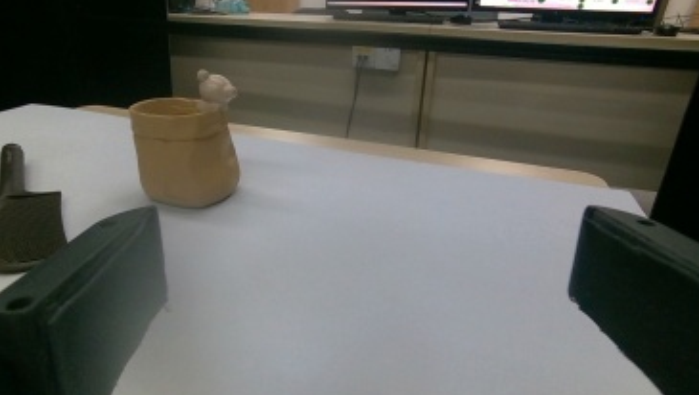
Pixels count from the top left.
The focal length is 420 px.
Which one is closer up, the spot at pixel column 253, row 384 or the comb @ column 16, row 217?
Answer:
spot at pixel column 253, row 384
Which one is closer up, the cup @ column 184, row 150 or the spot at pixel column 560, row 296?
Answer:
spot at pixel column 560, row 296
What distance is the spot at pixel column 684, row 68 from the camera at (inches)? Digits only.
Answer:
37.6
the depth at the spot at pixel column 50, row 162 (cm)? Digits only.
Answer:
42.0
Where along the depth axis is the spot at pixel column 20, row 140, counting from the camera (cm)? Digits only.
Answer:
47.0
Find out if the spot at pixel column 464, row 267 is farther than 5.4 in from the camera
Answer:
yep
